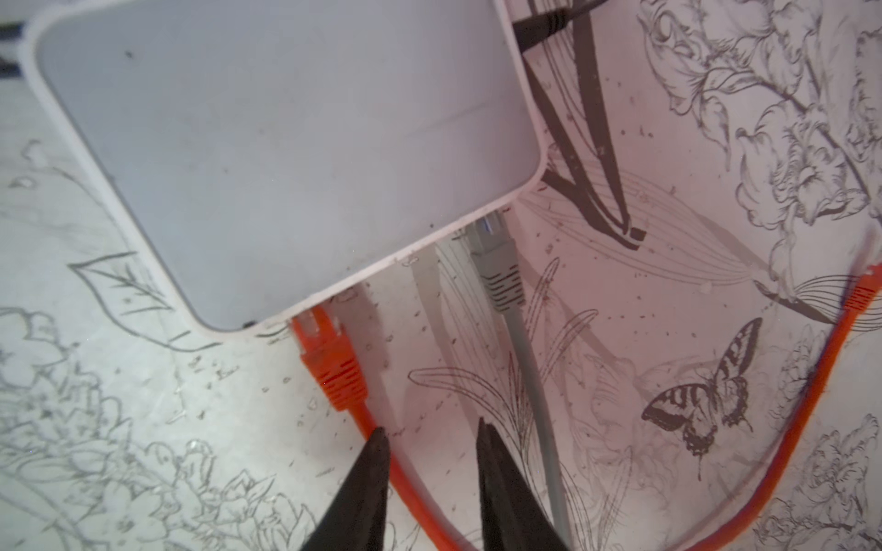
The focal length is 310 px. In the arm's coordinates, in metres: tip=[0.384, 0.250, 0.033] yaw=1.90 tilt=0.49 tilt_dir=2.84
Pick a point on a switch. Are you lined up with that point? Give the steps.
Switch: at (286, 143)
Going straight down, the gripper lands at: (412, 411)
Gap right in the image ~ -0.036 m
Gap up in the image ~ 0.079 m
Image right, in the arm's axes = (cos(yaw), sin(yaw)) = (cos(1.90), sin(1.90)) = (-0.323, 0.946)
Image up, in the arm's axes = (-sin(yaw), cos(yaw)) = (-0.946, -0.323)
Move = gap right * image right + gap up * image up = -0.036 * (-0.323, 0.946) + 0.079 * (-0.946, -0.323) = (-0.063, -0.060) m
New position = tip + move = (0.384, 0.250) + (-0.063, -0.060) = (0.321, 0.190) m
Distance to move = sqrt((-0.063)**2 + (-0.060)**2) = 0.087 m
Lined up (within 0.02 m)? 0.087 >= 0.02, so no
